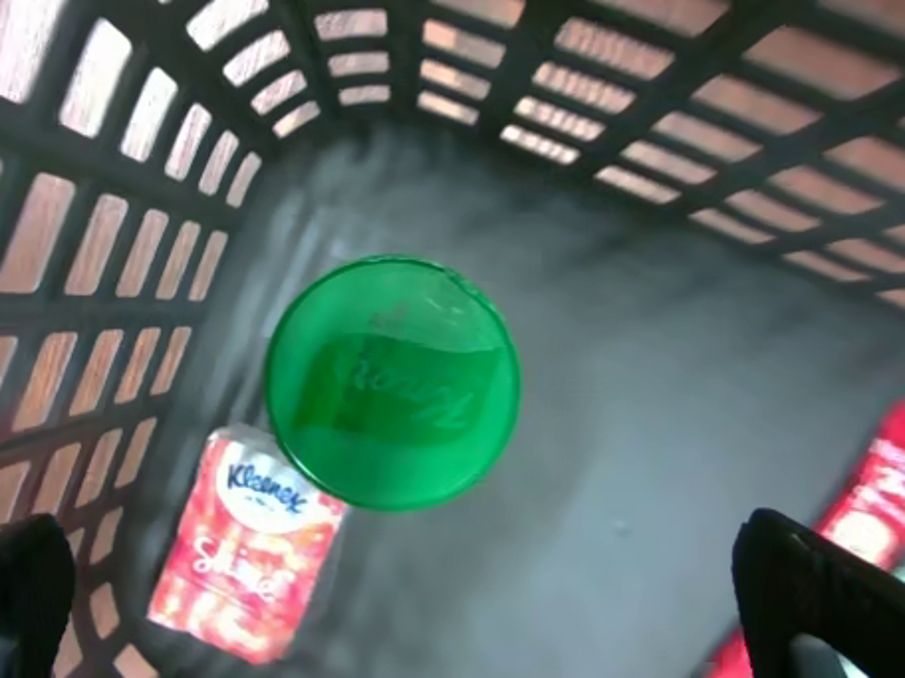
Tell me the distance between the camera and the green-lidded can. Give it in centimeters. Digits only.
16

